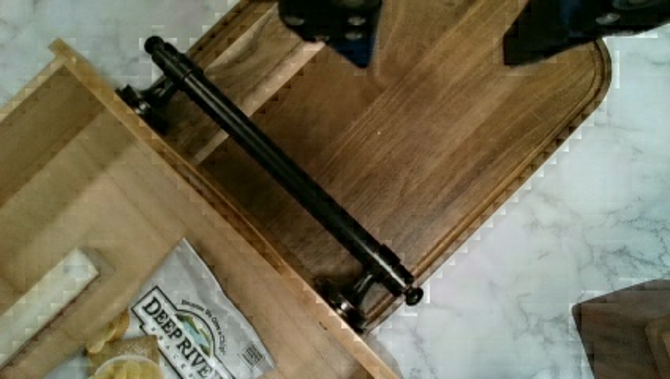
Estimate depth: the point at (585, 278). The camera is 0.445 m from the point at (585, 278).
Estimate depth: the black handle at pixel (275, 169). The camera is 0.383 m from the black handle at pixel (275, 169).
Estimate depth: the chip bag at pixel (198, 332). The camera is 0.394 m from the chip bag at pixel (198, 332).
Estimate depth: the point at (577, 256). The camera is 0.448 m from the point at (577, 256).
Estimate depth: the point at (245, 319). The camera is 0.406 m from the point at (245, 319).
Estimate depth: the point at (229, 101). The camera is 0.396 m from the point at (229, 101).
